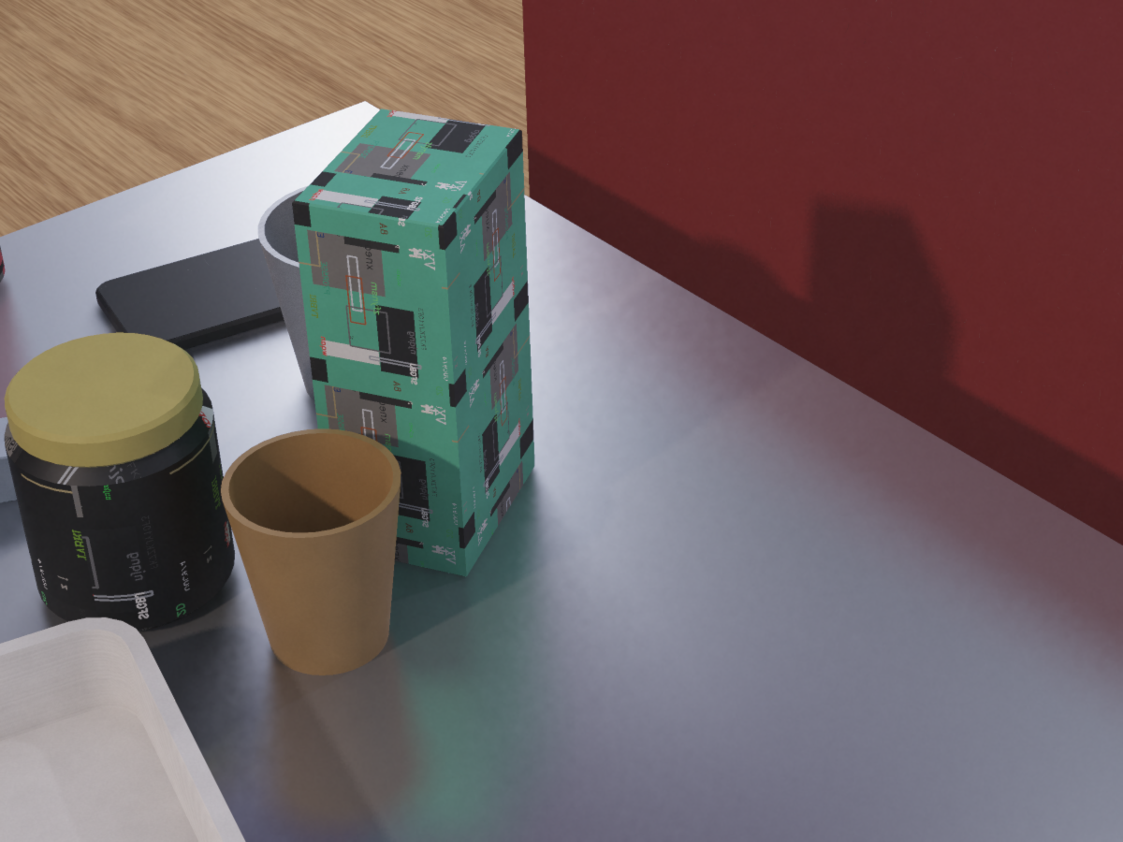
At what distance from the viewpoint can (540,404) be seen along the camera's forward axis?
37.78 inches

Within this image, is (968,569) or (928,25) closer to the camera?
(968,569)

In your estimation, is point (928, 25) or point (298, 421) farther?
point (928, 25)

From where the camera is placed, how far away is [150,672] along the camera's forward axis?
748 mm

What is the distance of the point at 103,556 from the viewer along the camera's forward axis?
2.630 ft

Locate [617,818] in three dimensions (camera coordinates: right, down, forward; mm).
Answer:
(21, 147, 743)

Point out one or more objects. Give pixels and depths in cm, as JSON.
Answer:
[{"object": "box", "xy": [425, 320], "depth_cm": 78.5}, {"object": "jar", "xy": [119, 480], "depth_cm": 78.3}]

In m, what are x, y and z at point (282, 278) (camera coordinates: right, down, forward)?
(-0.127, -0.065, 0.914)

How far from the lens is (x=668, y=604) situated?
84.0 cm

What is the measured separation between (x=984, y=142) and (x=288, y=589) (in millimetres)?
452

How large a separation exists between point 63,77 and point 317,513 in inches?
79.40

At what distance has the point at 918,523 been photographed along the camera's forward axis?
0.88 meters

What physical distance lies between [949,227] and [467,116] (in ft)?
5.16

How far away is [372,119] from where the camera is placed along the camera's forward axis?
2.719 feet

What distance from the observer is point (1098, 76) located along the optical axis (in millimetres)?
946

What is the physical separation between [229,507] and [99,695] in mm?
94

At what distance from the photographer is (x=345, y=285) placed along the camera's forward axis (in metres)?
0.79

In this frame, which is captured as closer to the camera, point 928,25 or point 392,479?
point 392,479
